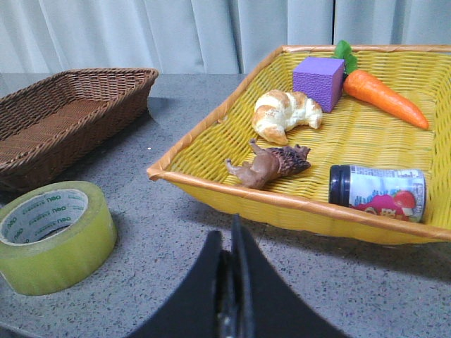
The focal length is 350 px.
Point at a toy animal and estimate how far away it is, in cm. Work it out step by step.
Pixel: (272, 163)
Edge pixels: (231, 174), (302, 145)
Span in the image = √((302 − 231)² + (174 − 145)²) = 77 px
Actual span ≈ 8.9 cm
Depth = focal length × actual span / span in the image = 350 × 8.9 / 77 = 40.5 cm
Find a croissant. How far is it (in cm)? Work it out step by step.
Pixel: (282, 112)
Edge pixels: (253, 113), (320, 122)
Span in the image = √((320 − 253)² + (122 − 113)²) = 68 px
Actual span ≈ 9.5 cm
Depth = focal length × actual span / span in the image = 350 × 9.5 / 68 = 48.9 cm
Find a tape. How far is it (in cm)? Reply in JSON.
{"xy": [67, 253], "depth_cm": 30.2}
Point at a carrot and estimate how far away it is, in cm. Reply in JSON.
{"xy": [383, 96], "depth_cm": 48.2}
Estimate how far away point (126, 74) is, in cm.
64.7
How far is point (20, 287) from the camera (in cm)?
31.1
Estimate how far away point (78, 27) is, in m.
0.86
